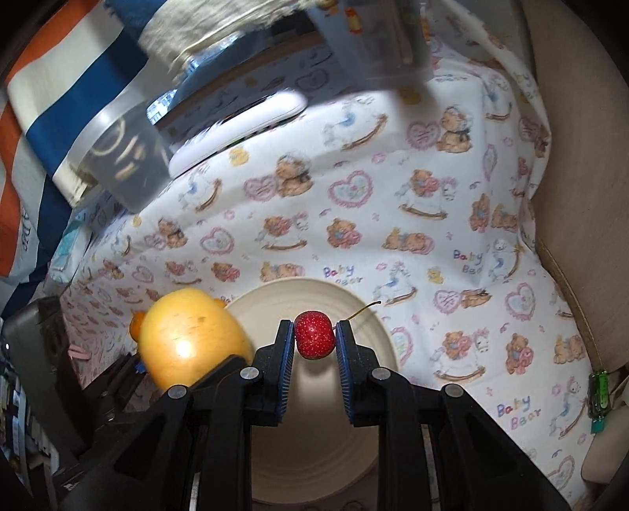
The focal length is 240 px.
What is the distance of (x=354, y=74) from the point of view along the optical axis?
141mm

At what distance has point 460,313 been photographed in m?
0.17

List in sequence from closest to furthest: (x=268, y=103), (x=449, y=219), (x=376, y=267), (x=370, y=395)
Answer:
(x=370, y=395), (x=268, y=103), (x=449, y=219), (x=376, y=267)

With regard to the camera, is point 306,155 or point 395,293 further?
point 395,293

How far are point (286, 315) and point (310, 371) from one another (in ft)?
0.19

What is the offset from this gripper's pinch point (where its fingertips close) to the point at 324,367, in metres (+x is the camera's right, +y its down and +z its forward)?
(0.007, 0.046, 0.054)

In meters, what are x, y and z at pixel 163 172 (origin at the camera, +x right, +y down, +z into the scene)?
(-0.147, -0.089, 0.189)

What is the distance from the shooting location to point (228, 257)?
0.770 ft

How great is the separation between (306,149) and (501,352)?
21.4 cm

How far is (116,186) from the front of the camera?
17.0 centimetres

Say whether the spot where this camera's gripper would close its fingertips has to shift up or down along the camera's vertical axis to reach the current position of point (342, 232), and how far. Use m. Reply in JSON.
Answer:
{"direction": "up", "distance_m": 0.065}

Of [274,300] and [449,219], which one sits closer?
[449,219]

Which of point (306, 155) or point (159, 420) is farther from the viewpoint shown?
point (306, 155)

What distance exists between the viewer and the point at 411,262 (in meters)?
0.22

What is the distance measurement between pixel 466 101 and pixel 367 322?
0.617 ft

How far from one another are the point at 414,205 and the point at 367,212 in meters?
0.04

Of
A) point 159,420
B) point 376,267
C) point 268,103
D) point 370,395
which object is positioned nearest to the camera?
point 159,420

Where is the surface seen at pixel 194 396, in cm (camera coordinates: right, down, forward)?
(-4.2, 4.6, 6.7)

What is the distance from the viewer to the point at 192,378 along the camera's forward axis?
0.12m

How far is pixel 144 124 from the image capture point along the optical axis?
158mm

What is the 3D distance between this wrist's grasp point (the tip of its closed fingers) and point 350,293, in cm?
6.7

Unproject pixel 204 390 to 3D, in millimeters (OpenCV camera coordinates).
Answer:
(-39, 45, 71)

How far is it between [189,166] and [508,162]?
282 mm

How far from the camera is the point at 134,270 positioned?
24.1cm

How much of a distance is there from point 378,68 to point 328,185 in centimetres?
10.3

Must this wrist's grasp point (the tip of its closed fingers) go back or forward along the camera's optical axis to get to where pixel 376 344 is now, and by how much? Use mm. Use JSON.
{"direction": "forward", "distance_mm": 37}

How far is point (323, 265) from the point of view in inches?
9.57
